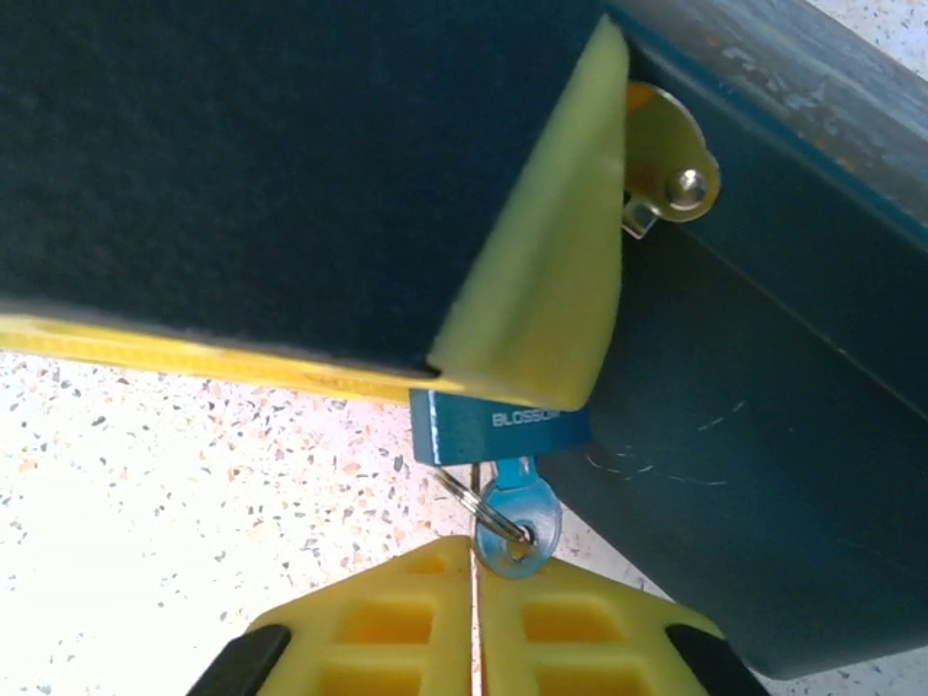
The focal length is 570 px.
Reading the image from its right edge, does the brass clasp come later than the key @ column 518, row 524?
Answer: no
If the key @ column 518, row 524 stays put and the brass clasp is nudged so they separate, which way is the brass clasp nudged, right or left, as the camera sees it?
Answer: right
